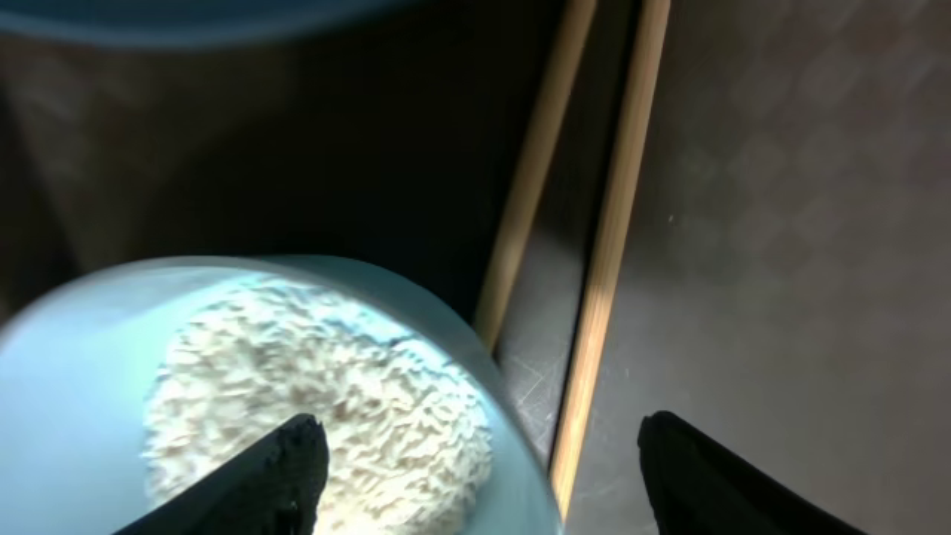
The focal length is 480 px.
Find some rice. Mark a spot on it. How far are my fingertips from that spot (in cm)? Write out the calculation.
Where the fingertips would meet: at (474, 439), depth ≈ 9.5 cm
Rice: at (265, 363), depth ≈ 12.6 cm
Ahead = object depth - fingertip depth = 12.6 - 9.5 = 3.1 cm
Right of the fingertips ≈ -5.5 cm
Down from the fingertips ≈ -0.9 cm
Straight-line distance = √(ahead² + right² + down²) = √(3.1² + (-5.5)² + (-0.9)²) = 6.4 cm
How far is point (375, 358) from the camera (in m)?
0.127
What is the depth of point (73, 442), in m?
0.109
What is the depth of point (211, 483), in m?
0.065
